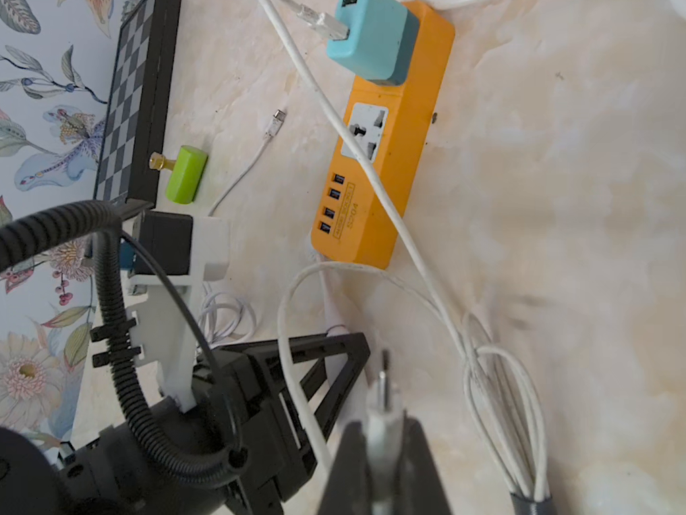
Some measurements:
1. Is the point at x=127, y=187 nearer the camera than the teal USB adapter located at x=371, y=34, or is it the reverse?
It's the teal USB adapter located at x=371, y=34.
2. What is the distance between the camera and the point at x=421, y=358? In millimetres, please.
Roughly 271 mm.
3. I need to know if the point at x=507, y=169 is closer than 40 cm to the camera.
yes
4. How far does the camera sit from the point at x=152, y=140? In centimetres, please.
It's 62.9 cm away.
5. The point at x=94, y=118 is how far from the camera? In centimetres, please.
Approximately 79.3 cm.
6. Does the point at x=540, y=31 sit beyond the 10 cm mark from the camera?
yes
